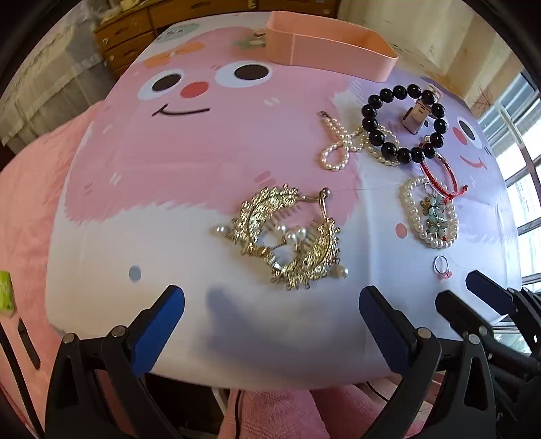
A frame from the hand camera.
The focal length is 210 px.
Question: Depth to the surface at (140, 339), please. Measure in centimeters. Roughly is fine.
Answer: It's 6 centimeters away.

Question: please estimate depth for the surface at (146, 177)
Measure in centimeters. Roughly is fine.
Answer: I'd estimate 17 centimeters.

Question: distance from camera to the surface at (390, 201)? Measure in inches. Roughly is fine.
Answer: It's about 6 inches away.

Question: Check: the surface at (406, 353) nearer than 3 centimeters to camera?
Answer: no

